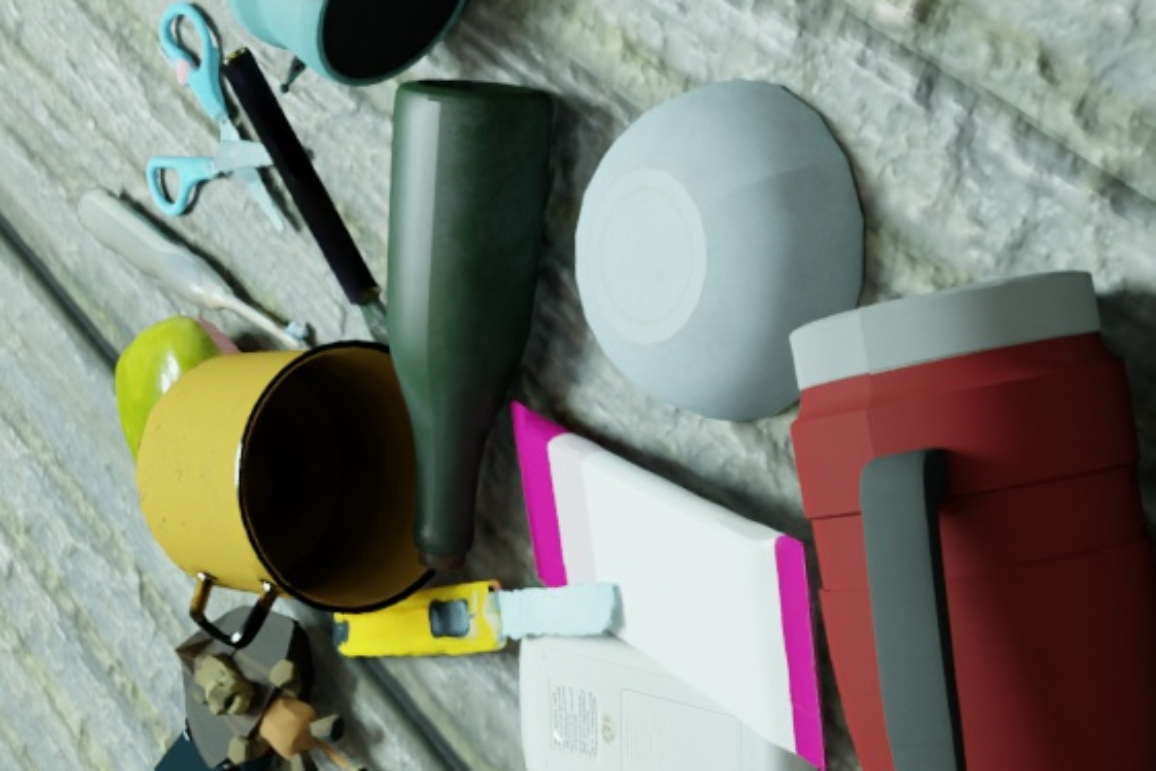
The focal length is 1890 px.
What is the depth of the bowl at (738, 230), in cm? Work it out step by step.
Edge pixels: (731, 79), (731, 422)
Physical span parallel to the image plane ≈ 10.6 cm
Apparent span = 422 − 79 = 343 px
Depth = focal length × physical span ÷ apparent span = 1890 × 10.6 ÷ 343 = 58.4 cm
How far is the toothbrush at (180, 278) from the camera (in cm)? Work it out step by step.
Edge pixels: (80, 197), (299, 347)
Physical span parallel to the image plane ≈ 12.0 cm
Apparent span = √((299 − 80)² + (347 − 197)²) = 265 px
Depth = focal length × physical span ÷ apparent span = 1890 × 12.0 ÷ 265 = 85.6 cm
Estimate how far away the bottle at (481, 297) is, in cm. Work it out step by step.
Edge pixels: (478, 80), (438, 571)
Physical span parallel to the image plane ≈ 17.6 cm
Apparent span = √((478 − 438)² + (571 − 80)²) = 493 px
Depth = focal length × physical span ÷ apparent span = 1890 × 17.6 ÷ 493 = 67.5 cm
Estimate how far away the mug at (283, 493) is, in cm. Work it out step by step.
Edge pixels: (135, 475), (417, 475)
Physical span parallel to the image plane ≈ 10.9 cm
Apparent span = 417 − 135 = 282 px
Depth = focal length × physical span ÷ apparent span = 1890 × 10.9 ÷ 282 = 73.1 cm
